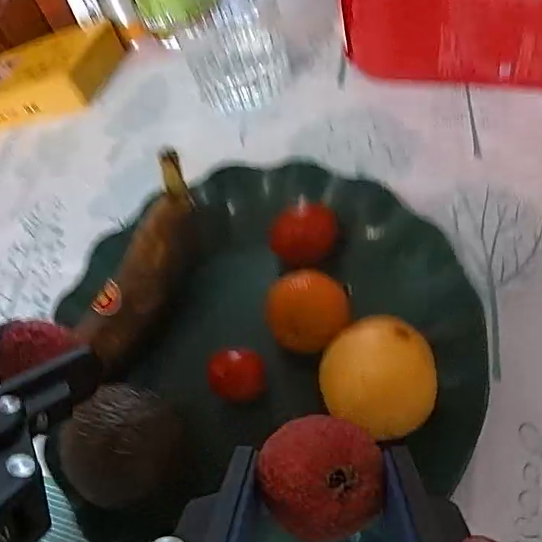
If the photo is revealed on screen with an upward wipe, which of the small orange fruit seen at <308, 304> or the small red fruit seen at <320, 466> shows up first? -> the small red fruit
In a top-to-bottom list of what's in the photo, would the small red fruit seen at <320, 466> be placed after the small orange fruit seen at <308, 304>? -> yes
